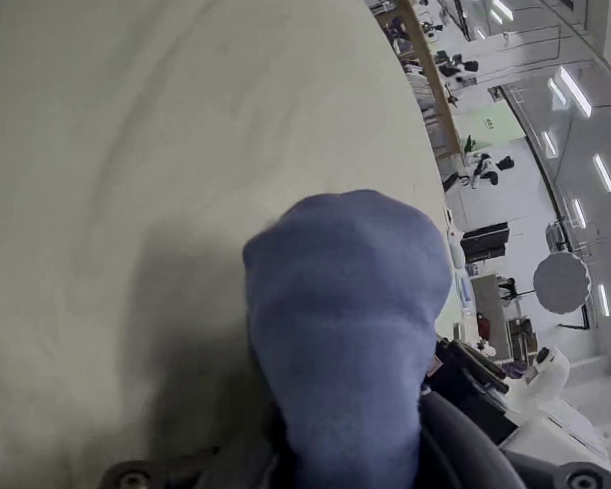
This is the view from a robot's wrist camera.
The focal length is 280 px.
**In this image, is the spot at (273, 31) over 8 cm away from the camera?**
Yes

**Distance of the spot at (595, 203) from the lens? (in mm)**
3535 mm

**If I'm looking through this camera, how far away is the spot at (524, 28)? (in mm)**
3986 mm

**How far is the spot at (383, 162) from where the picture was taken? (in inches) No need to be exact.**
13 in

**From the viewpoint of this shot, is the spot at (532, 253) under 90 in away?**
No

